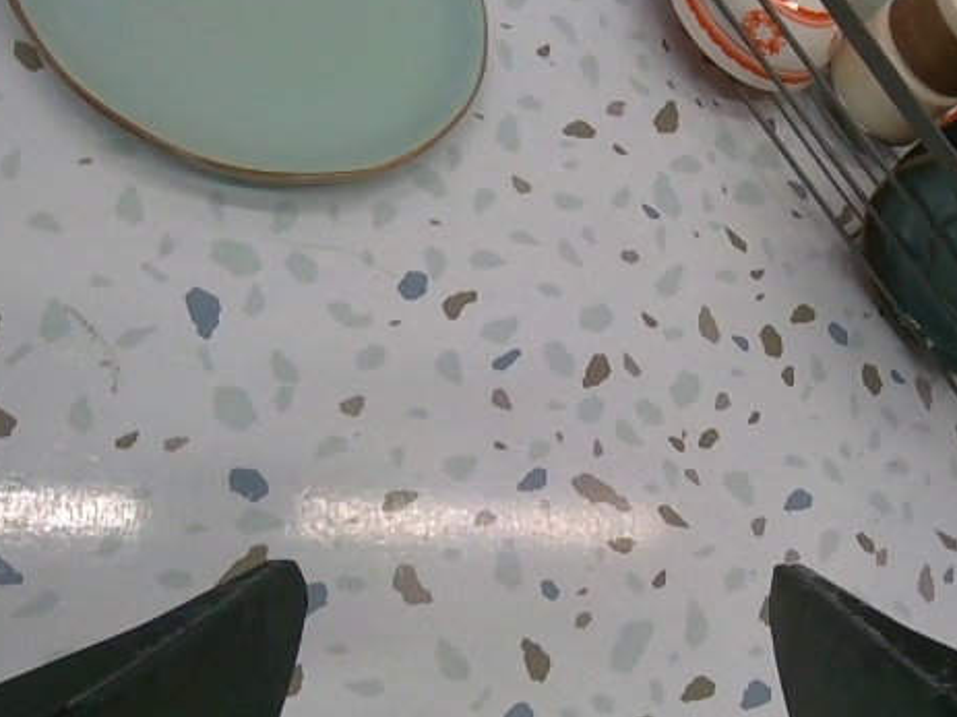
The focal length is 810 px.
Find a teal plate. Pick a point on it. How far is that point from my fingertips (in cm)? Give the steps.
Where the fingertips would meet: pixel (534, 575), depth ≈ 14.8 cm
Teal plate: pixel (269, 63), depth ≈ 36.2 cm
Ahead = object depth − fingertip depth = 36.2 − 14.8 = 21.4 cm
Right of the fingertips ≈ -13.2 cm
Down from the fingertips ≈ -19.6 cm
Total distance = √(ahead² + right² + down²) = √(21.4² + (-13.2)² + (-19.6)²) = 31.9 cm
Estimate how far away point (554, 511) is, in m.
0.37
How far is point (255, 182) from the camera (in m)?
0.35
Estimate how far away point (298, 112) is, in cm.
36.1
